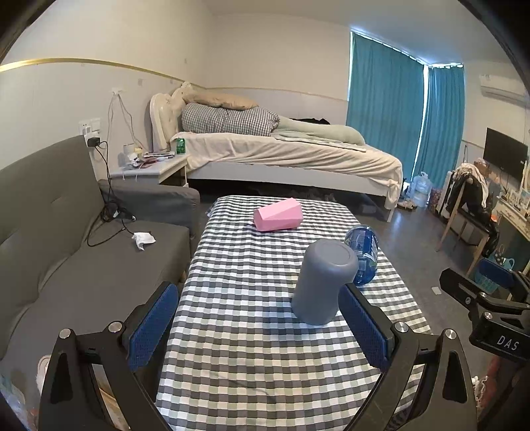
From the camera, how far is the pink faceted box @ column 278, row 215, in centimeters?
42.7 centimeters
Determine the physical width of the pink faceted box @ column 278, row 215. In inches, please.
2.3 inches
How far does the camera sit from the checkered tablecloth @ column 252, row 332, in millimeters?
237 millimeters
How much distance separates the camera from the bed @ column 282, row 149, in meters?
1.437 meters
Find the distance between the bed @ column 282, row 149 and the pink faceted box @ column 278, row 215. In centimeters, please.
115.8 centimeters
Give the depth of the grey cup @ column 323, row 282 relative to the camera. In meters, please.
0.213 meters
